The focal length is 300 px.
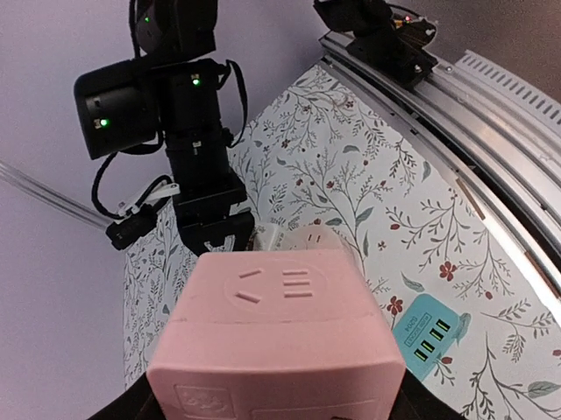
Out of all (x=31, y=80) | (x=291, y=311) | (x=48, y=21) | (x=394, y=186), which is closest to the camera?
(x=291, y=311)

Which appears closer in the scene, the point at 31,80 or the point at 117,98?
the point at 117,98

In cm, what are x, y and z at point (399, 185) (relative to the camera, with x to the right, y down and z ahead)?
(14.2, -2.3, 33.1)

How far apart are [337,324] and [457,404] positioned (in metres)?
0.237

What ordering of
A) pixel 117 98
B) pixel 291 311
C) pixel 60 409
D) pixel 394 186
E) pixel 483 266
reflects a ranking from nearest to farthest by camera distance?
pixel 291 311 < pixel 117 98 < pixel 483 266 < pixel 394 186 < pixel 60 409

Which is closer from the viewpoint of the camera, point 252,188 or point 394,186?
point 394,186

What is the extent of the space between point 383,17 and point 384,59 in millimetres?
78

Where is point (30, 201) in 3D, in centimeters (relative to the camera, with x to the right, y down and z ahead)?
(-64.1, -1.0, 59.0)

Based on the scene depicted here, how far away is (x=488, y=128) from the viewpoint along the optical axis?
10.87 inches

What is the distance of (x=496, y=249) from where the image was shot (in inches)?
8.97

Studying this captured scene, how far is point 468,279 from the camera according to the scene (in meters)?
0.236

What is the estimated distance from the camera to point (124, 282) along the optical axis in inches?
27.88

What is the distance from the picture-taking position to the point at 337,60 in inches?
21.05

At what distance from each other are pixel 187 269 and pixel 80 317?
30.6cm

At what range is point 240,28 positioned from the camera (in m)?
0.538

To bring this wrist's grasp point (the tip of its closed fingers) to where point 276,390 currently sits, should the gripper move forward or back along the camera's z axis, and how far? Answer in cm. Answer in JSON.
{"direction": "back", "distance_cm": 3.6}

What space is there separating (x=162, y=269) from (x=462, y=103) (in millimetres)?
616

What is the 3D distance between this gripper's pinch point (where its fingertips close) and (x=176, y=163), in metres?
0.209

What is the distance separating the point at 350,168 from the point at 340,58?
281 mm

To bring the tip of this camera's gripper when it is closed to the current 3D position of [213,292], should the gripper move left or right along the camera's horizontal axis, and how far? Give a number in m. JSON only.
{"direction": "left", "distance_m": 0.019}

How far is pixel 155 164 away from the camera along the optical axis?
693mm

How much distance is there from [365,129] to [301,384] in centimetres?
39.5

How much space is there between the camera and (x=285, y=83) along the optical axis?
650mm

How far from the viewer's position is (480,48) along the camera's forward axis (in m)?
0.317

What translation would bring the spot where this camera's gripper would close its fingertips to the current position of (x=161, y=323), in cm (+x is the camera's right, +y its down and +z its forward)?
(-22.4, 17.4, 42.3)

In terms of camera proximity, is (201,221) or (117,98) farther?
(201,221)

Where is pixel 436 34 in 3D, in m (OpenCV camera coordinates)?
(0.256, -0.276, 0.381)
